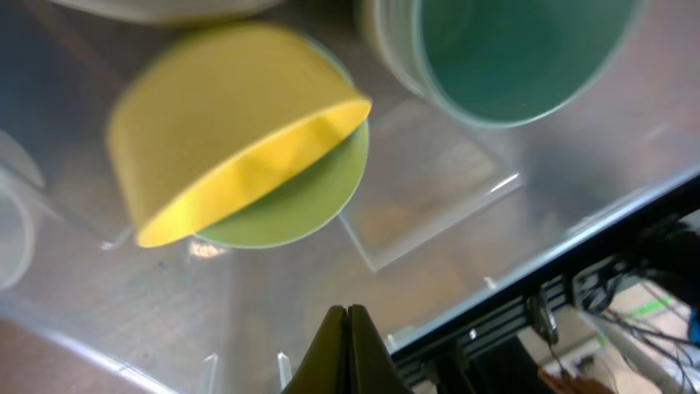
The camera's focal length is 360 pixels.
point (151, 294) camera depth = 10.9 in
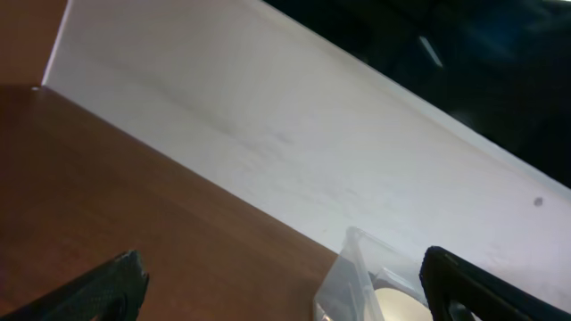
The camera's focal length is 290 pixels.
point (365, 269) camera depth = 14.2 in
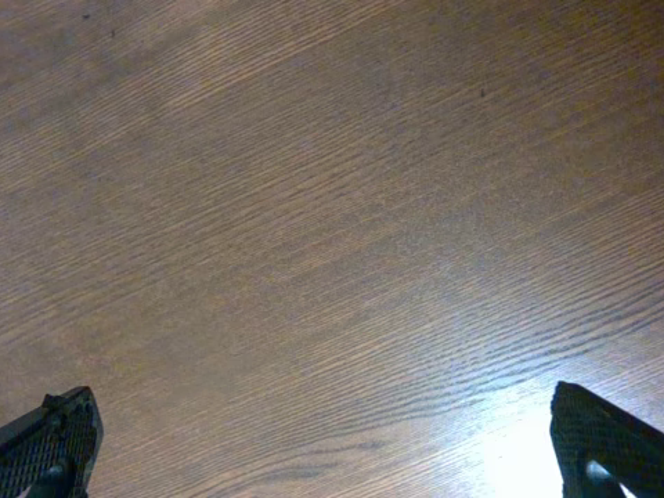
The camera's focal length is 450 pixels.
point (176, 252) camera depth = 12.3 in
